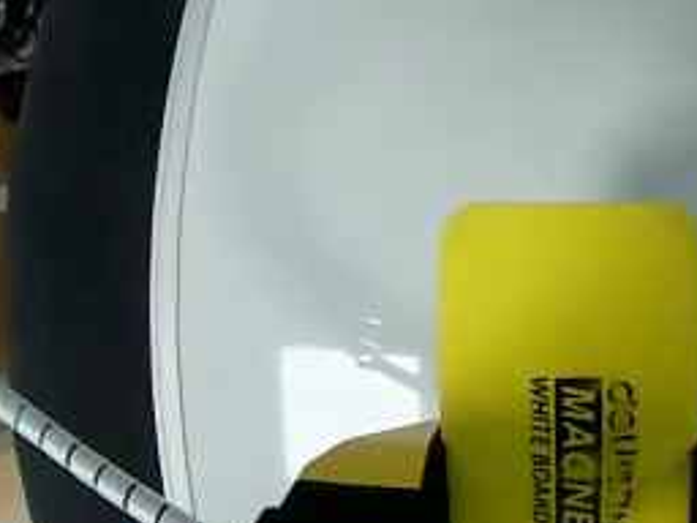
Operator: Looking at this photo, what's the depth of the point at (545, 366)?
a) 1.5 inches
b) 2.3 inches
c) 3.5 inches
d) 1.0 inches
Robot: c
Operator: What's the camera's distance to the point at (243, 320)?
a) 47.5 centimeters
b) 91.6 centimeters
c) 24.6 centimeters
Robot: c
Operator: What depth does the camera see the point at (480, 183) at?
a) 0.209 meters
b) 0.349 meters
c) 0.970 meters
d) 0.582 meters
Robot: a
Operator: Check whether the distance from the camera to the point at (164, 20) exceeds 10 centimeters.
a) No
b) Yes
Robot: b
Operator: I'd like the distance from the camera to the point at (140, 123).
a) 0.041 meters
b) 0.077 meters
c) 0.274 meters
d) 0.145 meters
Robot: c
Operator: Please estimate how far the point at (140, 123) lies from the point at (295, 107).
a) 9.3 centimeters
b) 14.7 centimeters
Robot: a
